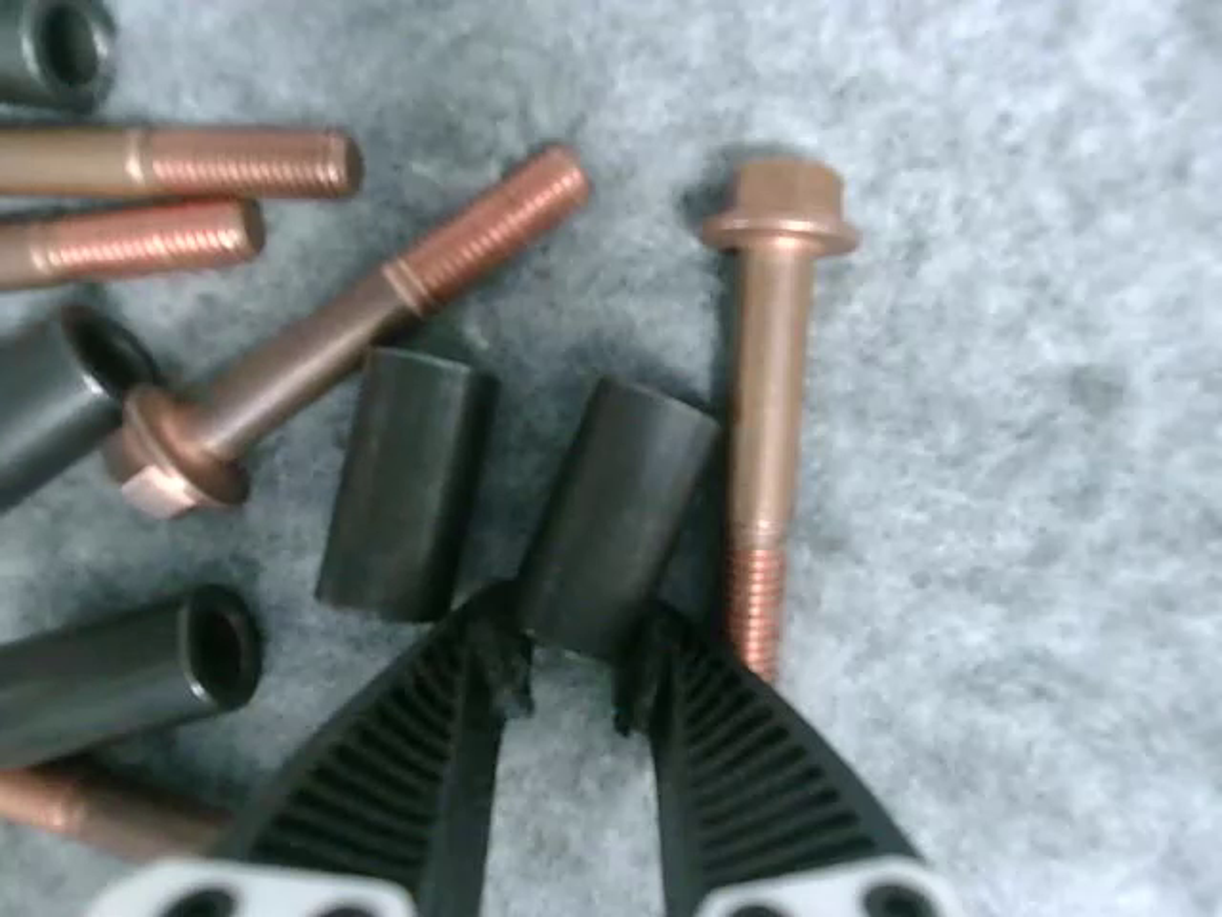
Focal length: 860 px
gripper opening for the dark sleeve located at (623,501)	0.016 m
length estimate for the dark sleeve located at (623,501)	0.033 m
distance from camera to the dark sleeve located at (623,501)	0.105 m
